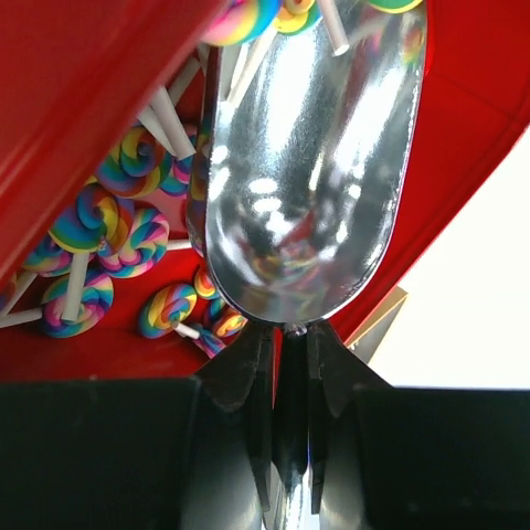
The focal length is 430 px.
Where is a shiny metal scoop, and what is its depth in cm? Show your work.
Pixel: (306, 160)
Edge pixels: (277, 323), (322, 28)
Size in the image = sqrt((322 - 277)**2 + (323 - 28)**2) = 298 px
Actual size ~ 7.7 cm
Distance from the camera = focal length * actual size / size in the image = 430 * 7.7 / 298 = 11.1 cm
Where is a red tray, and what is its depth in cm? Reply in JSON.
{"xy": [29, 127], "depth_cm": 5.5}
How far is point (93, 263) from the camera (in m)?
0.143
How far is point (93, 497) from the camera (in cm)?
2.9
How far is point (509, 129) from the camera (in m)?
0.222
